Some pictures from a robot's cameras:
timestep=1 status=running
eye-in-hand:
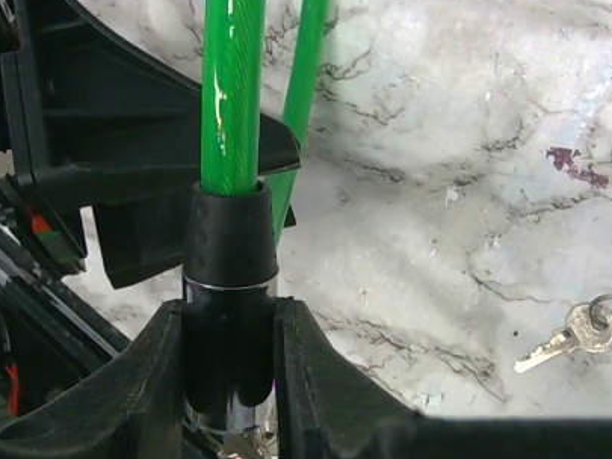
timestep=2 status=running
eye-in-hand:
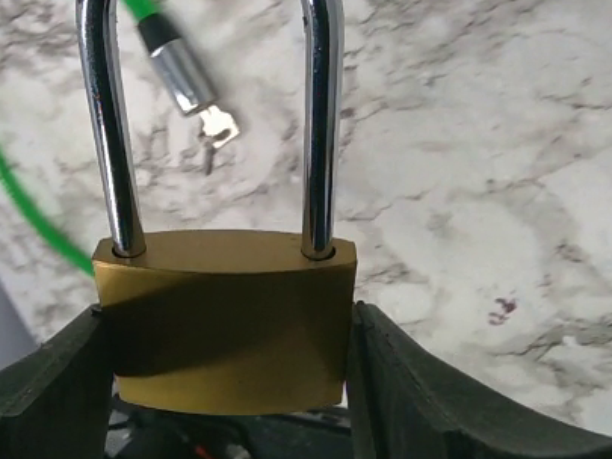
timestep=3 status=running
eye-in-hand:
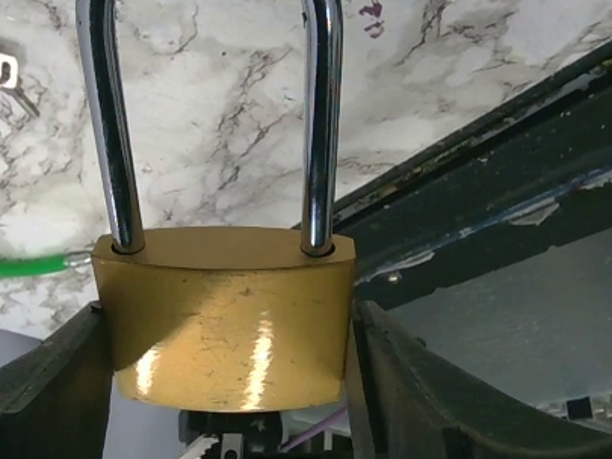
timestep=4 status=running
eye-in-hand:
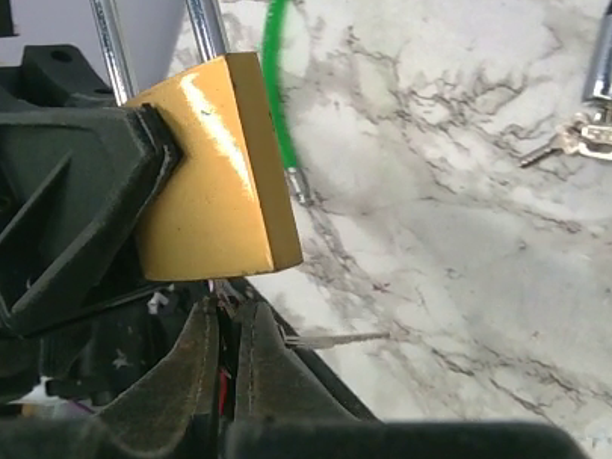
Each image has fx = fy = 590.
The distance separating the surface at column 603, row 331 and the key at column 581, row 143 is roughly 91 mm.
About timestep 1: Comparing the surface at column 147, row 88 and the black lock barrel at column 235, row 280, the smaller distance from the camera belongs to the black lock barrel at column 235, row 280.
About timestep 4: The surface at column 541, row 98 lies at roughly 322 mm from the camera.
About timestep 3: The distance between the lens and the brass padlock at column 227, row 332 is 129 mm.
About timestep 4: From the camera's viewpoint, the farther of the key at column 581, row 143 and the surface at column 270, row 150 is the key at column 581, row 143.
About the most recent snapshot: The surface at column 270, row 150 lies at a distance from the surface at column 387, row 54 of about 306 mm.
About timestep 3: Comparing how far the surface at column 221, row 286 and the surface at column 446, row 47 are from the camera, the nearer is the surface at column 221, row 286.
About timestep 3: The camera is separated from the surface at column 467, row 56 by 285 mm.
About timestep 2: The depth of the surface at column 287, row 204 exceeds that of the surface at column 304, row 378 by 215 mm.
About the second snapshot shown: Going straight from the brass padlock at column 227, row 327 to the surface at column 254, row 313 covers 7 mm.
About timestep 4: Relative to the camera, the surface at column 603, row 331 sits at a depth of 293 mm.
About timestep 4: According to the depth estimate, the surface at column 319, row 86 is 450 mm from the camera.
